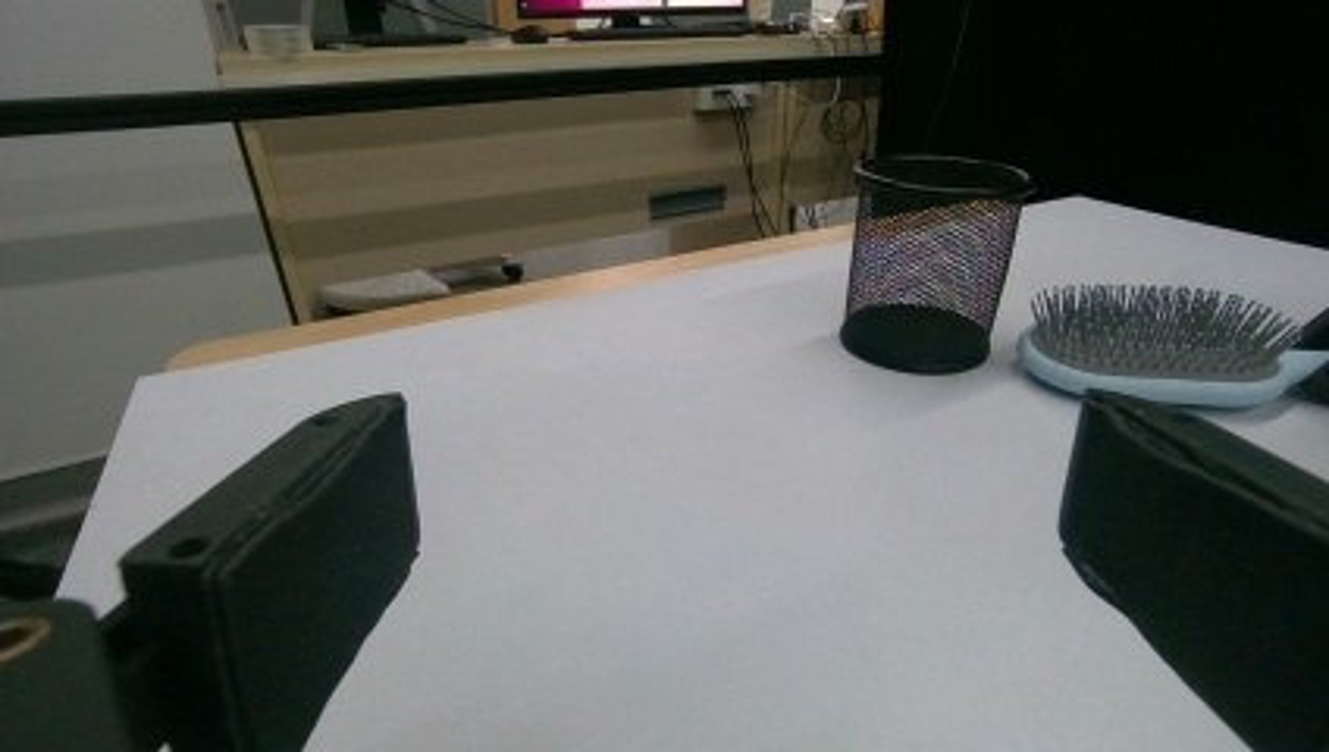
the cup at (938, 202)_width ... 7.5 centimetres
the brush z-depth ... 34.5 centimetres
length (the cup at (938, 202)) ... 12.1 centimetres
